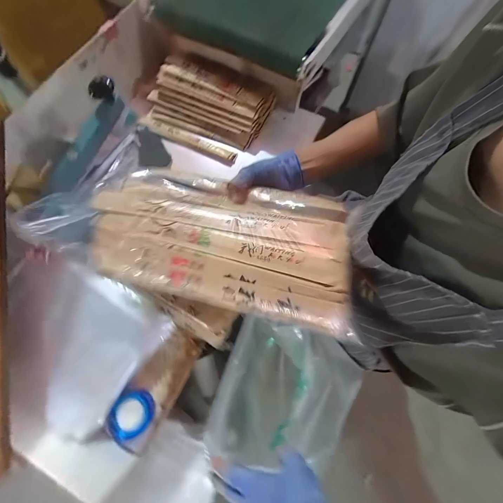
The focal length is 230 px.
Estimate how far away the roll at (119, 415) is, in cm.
38.5
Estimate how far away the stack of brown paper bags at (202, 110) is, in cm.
55.9
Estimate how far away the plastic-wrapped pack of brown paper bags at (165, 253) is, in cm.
26.4
